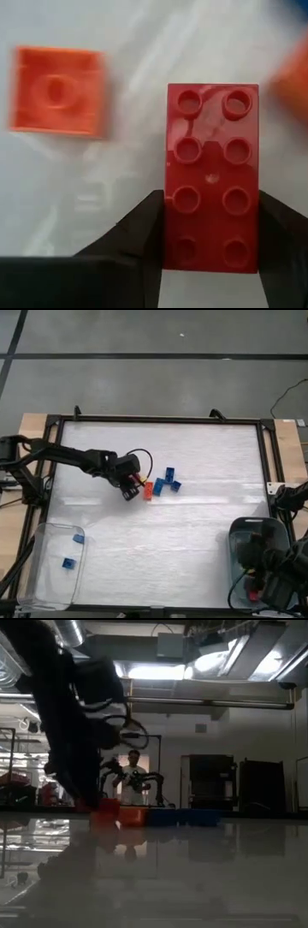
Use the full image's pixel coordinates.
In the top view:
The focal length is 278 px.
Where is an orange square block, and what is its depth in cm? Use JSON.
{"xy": [57, 91], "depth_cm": 10.3}
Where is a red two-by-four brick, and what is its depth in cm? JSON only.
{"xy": [211, 175], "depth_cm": 9.0}
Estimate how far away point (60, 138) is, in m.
0.13
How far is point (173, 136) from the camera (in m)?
0.09
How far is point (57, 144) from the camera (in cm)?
12.7
